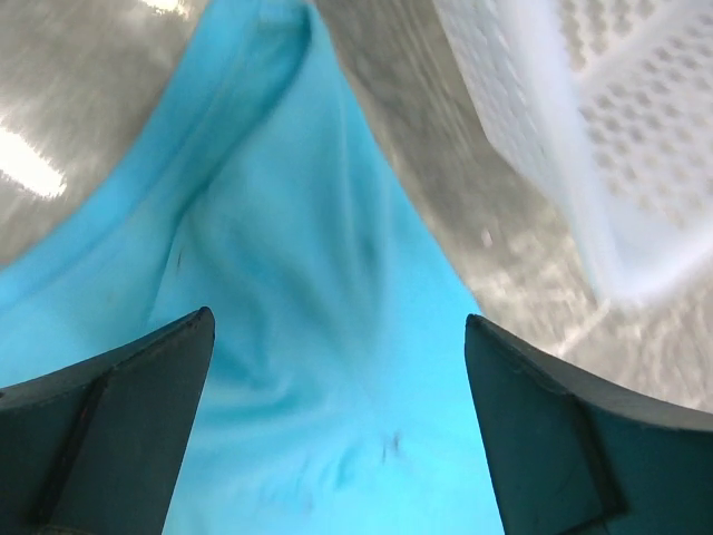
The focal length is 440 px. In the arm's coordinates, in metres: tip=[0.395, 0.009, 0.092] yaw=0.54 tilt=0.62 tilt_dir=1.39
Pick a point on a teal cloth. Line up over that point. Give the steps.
Teal cloth: at (256, 205)
Where the gripper would land: (277, 246)
Gap right in the picture ≈ -0.008 m
Gap up in the picture ≈ 0.021 m
Picture right, in the arm's axes = (cos(yaw), sin(yaw)) = (cos(0.54), sin(0.54)) = (0.858, 0.514)
Picture up, in the arm's axes = (-sin(yaw), cos(yaw)) = (-0.514, 0.858)
Move = gap right × picture right + gap up × picture up = -0.008 × (0.858, 0.514) + 0.021 × (-0.514, 0.858) = (-0.018, 0.014) m
Goal = tip + move = (0.395, 0.009) + (-0.018, 0.014) = (0.377, 0.023) m
Length of the move = √((-0.018)² + 0.014²) = 0.023 m
Already lined up (within 0.02 m)? 0.023 ≥ 0.02, so no
